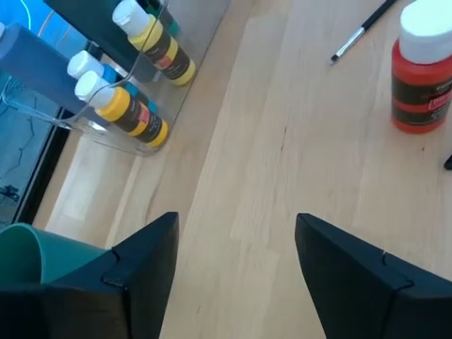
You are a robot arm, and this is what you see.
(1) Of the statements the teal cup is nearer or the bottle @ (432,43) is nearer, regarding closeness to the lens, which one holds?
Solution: the bottle is nearer
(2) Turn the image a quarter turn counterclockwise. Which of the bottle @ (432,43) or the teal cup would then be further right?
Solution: the teal cup
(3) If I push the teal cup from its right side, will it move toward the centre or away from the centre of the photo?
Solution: away from the centre
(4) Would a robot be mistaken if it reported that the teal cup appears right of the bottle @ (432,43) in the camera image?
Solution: yes
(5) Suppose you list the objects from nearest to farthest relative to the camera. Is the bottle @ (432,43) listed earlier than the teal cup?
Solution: yes
